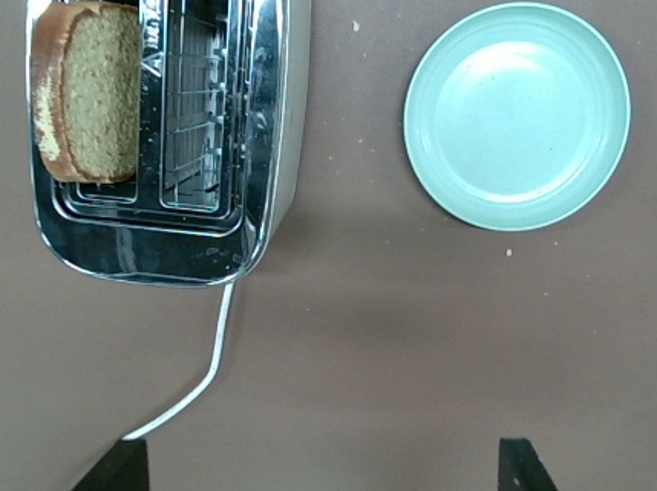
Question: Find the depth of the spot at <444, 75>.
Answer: 51.3 centimetres

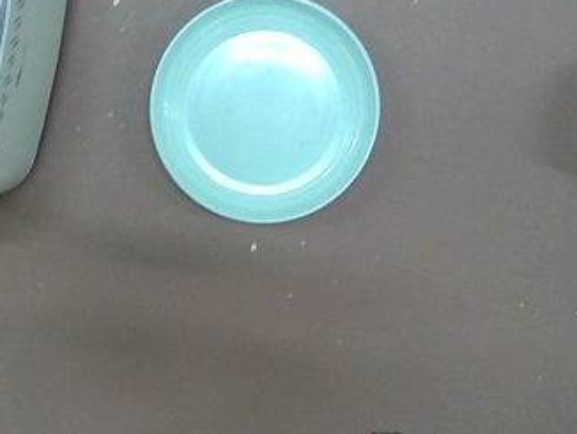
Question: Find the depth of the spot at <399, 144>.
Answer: 63.1 centimetres

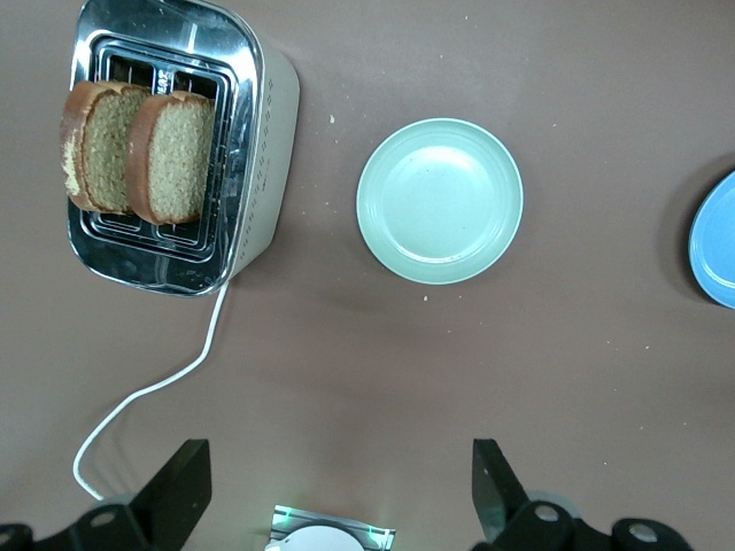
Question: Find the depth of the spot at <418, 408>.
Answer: 63.8 centimetres

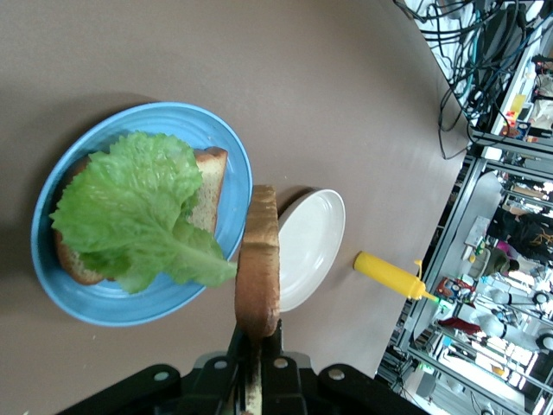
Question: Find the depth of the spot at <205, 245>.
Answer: 28.2 centimetres

